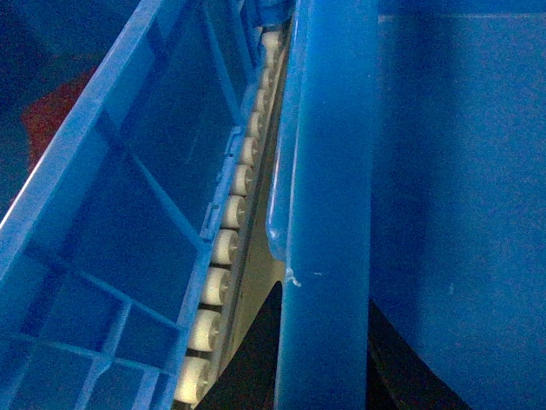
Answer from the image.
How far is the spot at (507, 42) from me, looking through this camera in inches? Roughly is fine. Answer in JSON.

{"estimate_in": 10}

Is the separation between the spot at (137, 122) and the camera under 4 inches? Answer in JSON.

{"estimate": false}

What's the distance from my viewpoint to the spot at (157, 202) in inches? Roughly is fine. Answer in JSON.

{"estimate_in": 9}

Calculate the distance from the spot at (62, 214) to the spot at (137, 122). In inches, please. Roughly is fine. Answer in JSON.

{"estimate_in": 3}

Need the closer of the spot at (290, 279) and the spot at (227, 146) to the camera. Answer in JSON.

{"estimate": "spot at (290, 279)"}

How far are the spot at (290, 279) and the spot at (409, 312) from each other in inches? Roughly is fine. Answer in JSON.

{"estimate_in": 7}

